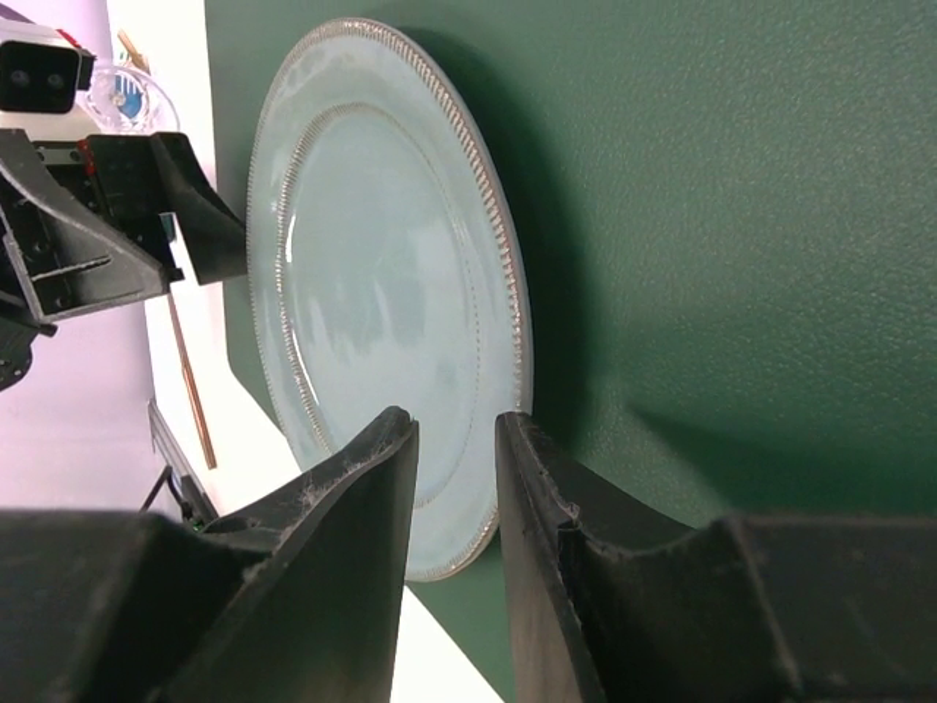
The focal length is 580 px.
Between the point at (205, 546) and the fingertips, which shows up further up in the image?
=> The fingertips
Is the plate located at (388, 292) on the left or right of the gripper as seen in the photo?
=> Left
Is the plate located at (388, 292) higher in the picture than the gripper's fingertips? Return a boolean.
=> True
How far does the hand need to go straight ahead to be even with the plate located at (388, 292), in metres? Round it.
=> 0.08m
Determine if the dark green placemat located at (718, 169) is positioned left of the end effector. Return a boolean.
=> False
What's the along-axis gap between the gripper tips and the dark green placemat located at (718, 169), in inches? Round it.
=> 1in
